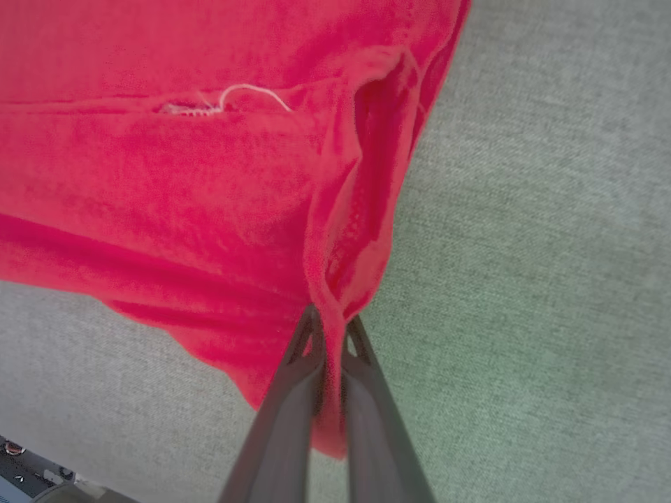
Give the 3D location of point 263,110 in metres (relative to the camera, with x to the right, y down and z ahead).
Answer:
(-0.021, -0.042, 0.102)

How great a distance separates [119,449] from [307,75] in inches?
6.43

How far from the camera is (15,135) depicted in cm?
11.4

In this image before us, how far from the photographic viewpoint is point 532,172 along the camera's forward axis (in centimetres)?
10.0

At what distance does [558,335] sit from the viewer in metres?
0.105

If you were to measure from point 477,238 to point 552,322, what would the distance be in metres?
0.033

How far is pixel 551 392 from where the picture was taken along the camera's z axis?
107 mm

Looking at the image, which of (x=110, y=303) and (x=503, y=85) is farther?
(x=110, y=303)

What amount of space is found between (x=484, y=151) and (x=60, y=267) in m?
0.149

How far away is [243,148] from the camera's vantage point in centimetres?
10.3

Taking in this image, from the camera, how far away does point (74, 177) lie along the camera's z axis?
0.113 m

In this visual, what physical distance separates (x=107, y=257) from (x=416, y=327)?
0.109 m

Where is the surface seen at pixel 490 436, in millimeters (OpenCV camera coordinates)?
(50, 60, 112)

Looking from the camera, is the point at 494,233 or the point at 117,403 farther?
the point at 117,403

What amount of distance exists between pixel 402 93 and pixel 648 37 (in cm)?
6.9

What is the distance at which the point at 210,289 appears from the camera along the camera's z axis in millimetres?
114

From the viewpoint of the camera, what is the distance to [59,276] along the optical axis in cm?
12.2

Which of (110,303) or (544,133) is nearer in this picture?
(544,133)

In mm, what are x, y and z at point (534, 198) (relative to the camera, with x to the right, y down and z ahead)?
(57, -15, 101)

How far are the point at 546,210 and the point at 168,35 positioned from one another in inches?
4.97

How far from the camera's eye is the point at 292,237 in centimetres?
10.5
